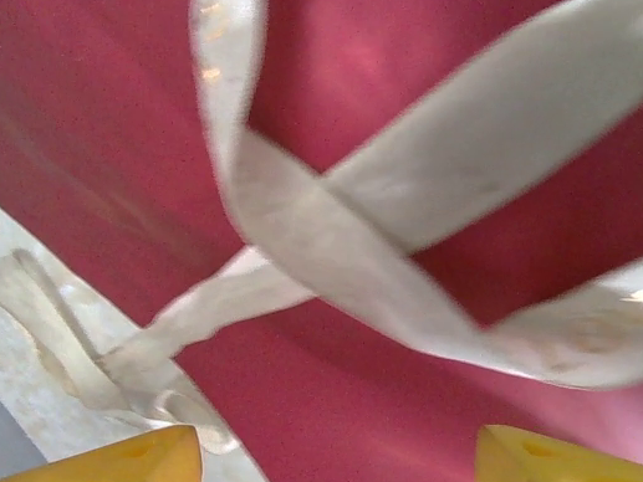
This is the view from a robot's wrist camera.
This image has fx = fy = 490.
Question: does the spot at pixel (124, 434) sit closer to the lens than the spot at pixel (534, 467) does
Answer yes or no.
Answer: no

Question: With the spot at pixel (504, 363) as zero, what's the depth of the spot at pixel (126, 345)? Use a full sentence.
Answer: The additional distance from the camera to the spot at pixel (126, 345), beyond the spot at pixel (504, 363), is 17.9 cm.

